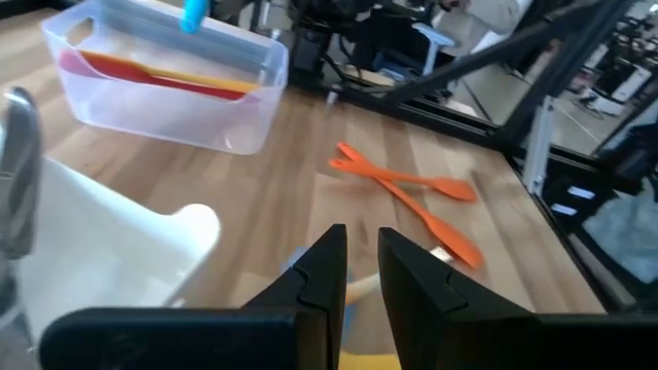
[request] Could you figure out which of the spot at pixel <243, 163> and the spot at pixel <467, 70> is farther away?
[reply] The spot at pixel <467, 70>.
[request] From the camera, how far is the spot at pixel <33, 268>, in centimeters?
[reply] 19.4 cm.
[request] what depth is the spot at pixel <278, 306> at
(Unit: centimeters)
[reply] 6.0 cm.
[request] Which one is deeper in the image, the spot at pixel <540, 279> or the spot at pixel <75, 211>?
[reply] The spot at pixel <540, 279>.
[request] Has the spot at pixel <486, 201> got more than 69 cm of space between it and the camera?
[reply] No.
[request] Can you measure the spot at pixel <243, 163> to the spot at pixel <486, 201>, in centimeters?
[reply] 30.8 cm.
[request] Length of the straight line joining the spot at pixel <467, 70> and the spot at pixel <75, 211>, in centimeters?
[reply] 50.9 cm.
